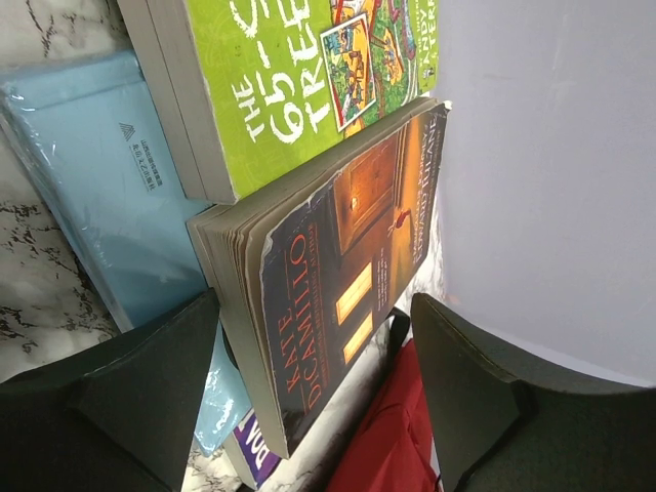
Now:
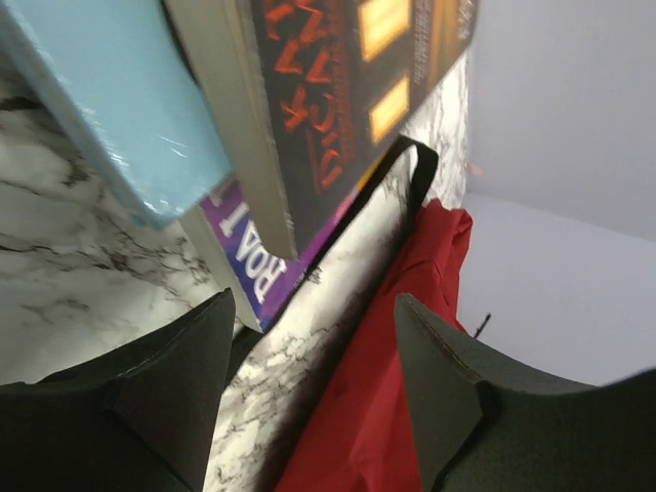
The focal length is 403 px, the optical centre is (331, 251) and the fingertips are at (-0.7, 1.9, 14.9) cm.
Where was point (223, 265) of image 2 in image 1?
[237, 451]
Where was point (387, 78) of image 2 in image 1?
[356, 322]
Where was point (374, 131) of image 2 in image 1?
[346, 357]
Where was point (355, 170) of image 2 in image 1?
[331, 388]
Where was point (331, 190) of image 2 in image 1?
[313, 408]
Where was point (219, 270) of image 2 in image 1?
[234, 454]
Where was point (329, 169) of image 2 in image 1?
[313, 397]
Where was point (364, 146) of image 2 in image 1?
[338, 369]
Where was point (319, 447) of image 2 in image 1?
out of view
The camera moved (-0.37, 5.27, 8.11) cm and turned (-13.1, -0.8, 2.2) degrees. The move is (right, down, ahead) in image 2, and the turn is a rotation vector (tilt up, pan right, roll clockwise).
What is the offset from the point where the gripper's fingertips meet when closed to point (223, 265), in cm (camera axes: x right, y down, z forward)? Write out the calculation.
Same point in image 1: (237, 451)
Lens distortion: small
With the camera's turn undone = (237, 451) rotated by (13.1, 0.8, -2.2) degrees = (256, 349)
Shift in y = 349 - 265 = 84 px
Pixels from centre = 349 - 251 = 98 px
Depth = (focal length * move down - pixels from centre * move ahead) / shift = (403 * 5.27 - 98 * 8.11) / 84 = (2123.81 - 794.78) / 84 = 1329.03 / 84 = 15.8 cm
Right of the camera = (x - centre x) * depth / focal length = (223 - 331) * 15.8 / 403 = -4.2 cm
Down from the camera = (y - centre y) * depth / focal length = (265 - 251) * 15.8 / 403 = 0.5 cm
Offset = (right, down, depth) - fingertips = (-4.2, 0.5, 15.8) - (-0.7, 1.9, 14.9) = (-3.5, -1.4, 0.9) cm
Between the fingers? no
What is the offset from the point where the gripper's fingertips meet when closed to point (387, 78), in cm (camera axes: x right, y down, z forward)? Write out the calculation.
Same point in image 1: (356, 322)
Lens distortion: small
With the camera's turn undone = (356, 322) rotated by (13.1, 0.8, -2.2) degrees = (362, 228)
Shift in y = 228 - 78 = 150 px
Pixels from centre = 228 - 251 = -23 px
Depth = (focal length * move down - pixels from centre * move ahead) / shift = (403 * 5.27 - (-23) * 8.11) / 150 = (2123.81 - (-186.53)) / 150 = 2310.34 / 150 = 15.4 cm
Right of the camera = (x - centre x) * depth / focal length = (387 - 331) * 15.4 / 403 = 2.1 cm
Down from the camera = (y - centre y) * depth / focal length = (78 - 251) * 15.4 / 403 = -6.6 cm
Offset = (right, down, depth) - fingertips = (2.1, -6.6, 15.4) - (-0.7, 1.9, 14.9) = (2.8, -8.5, 0.5) cm
Between the fingers? no
